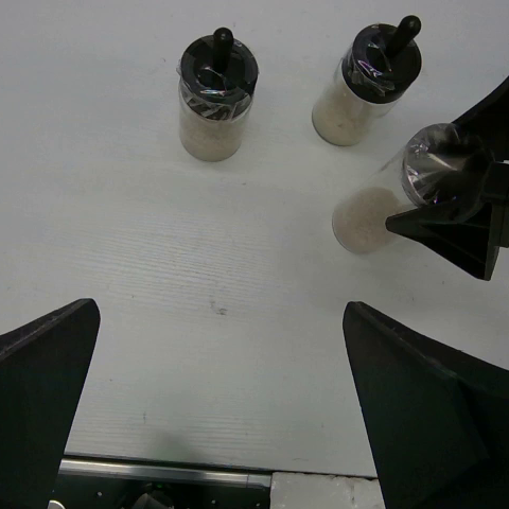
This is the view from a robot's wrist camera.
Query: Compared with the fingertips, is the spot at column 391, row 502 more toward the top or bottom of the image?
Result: The spot at column 391, row 502 is nearer the bottom of the image than the fingertips.
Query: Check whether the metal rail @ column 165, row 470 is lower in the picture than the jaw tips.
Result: Yes.
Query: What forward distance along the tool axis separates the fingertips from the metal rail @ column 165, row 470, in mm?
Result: Close to 6 millimetres.
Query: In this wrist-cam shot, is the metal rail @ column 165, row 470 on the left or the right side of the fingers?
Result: Looks like left.
